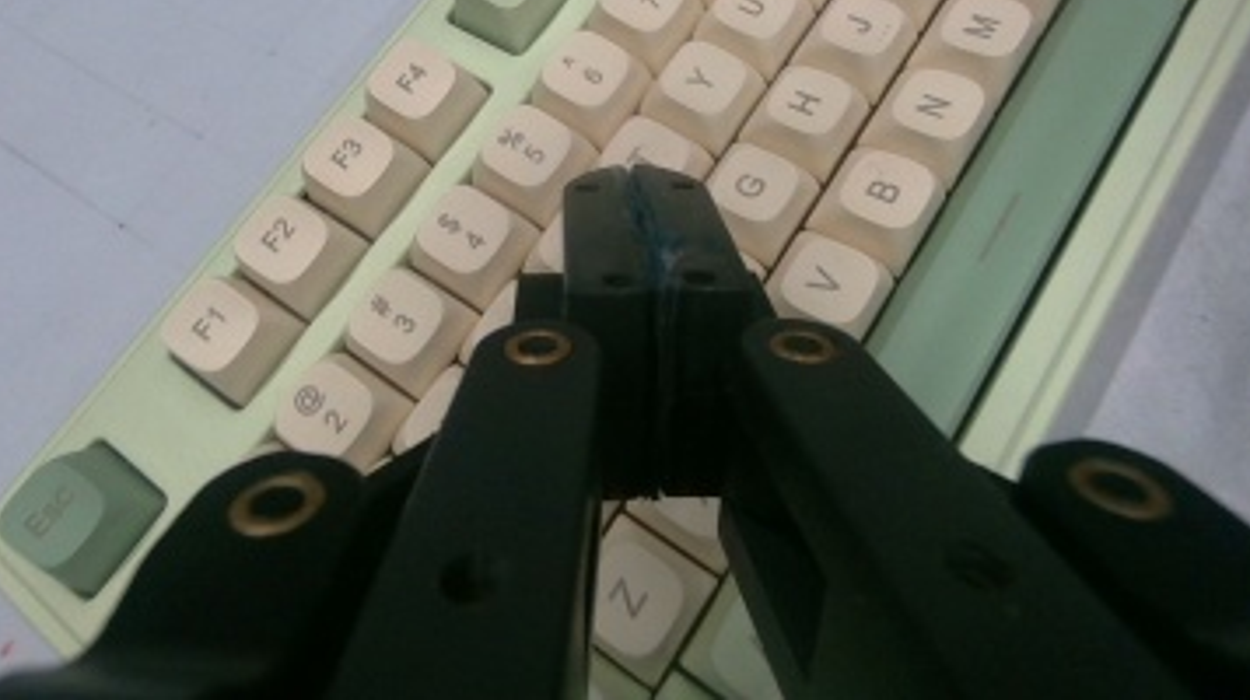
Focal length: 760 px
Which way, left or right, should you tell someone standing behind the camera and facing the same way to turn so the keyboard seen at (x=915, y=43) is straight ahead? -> Right.
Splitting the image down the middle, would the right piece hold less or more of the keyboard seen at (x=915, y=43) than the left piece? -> More.
